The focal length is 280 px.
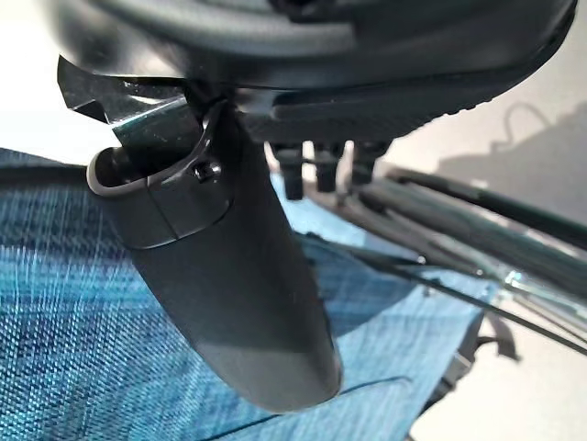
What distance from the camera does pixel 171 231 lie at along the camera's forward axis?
6.1cm

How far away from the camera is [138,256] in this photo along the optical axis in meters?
0.064

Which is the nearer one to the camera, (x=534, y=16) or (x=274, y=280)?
(x=534, y=16)

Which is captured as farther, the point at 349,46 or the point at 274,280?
the point at 274,280

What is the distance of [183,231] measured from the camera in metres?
0.061

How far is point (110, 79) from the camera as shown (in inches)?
2.15

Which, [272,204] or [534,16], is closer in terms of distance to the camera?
[534,16]

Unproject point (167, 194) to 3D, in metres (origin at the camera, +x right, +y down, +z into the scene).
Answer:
(-0.026, -0.007, 0.057)

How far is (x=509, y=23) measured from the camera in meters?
0.045

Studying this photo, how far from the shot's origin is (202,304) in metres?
0.071

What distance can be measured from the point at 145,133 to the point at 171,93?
10mm

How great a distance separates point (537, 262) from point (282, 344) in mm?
155

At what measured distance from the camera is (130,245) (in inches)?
2.50

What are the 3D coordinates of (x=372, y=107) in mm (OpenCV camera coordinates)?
(18, -26, 62)

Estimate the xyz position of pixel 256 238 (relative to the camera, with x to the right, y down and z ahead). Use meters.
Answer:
(-0.009, 0.003, 0.068)

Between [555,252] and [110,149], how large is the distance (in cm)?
20.8

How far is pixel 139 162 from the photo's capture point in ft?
0.202

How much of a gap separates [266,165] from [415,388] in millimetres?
228

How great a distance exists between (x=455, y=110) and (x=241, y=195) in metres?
0.051

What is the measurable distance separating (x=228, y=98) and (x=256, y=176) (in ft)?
0.059

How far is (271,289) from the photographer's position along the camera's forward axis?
7.3cm
